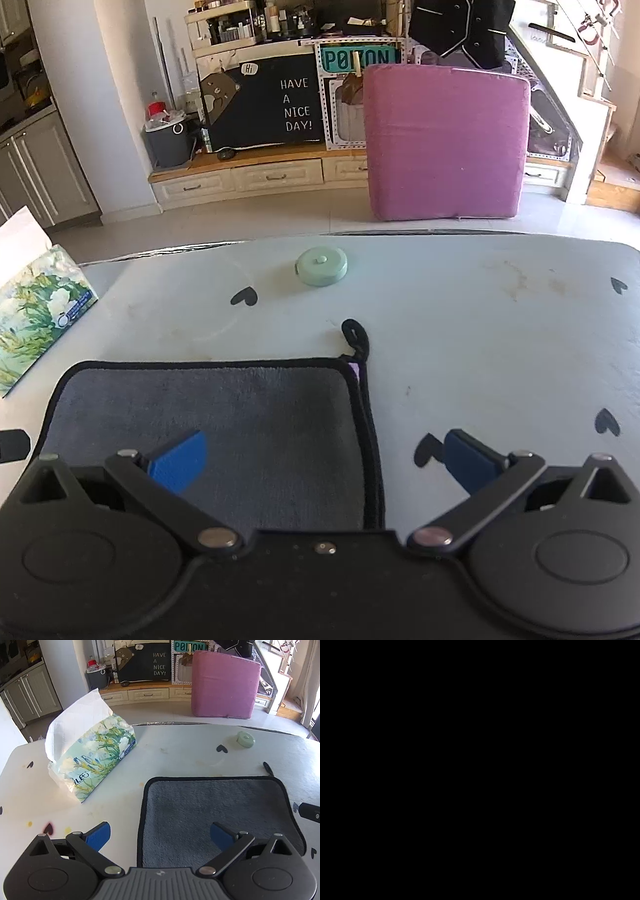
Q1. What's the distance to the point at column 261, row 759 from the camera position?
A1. 32.4 centimetres

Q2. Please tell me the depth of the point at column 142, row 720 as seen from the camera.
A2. 156.9 centimetres

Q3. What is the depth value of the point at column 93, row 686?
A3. 164.1 centimetres

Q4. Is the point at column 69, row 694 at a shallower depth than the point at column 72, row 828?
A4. no

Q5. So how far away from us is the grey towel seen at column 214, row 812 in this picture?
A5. 24.3 centimetres

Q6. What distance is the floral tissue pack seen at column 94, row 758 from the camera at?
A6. 25.5 centimetres

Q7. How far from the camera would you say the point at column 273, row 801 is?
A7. 24.5 centimetres

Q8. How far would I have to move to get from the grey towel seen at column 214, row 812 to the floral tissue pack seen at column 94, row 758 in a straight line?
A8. 21.9 centimetres

